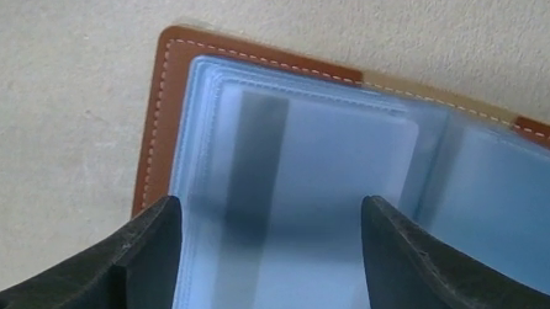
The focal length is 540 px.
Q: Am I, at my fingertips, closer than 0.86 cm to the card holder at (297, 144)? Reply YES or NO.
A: NO
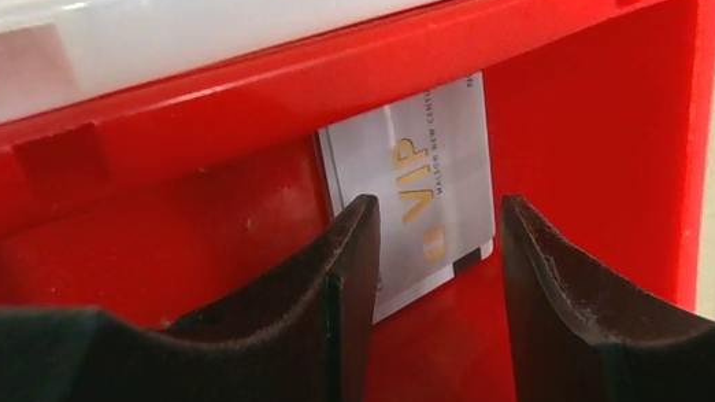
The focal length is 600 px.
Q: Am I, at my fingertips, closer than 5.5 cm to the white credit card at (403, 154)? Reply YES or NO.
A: YES
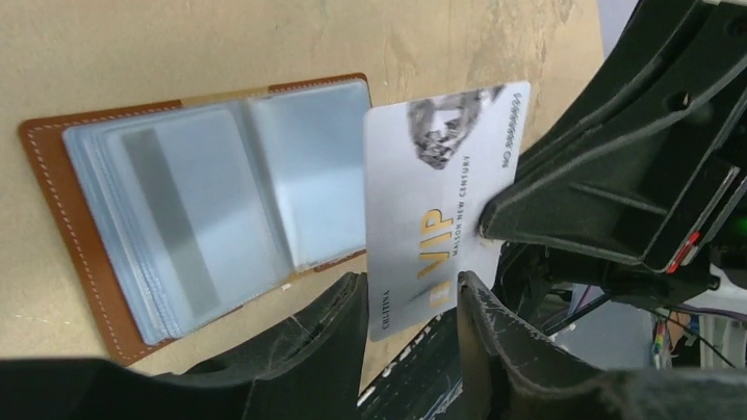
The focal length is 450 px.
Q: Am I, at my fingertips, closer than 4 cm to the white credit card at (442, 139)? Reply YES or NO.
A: NO
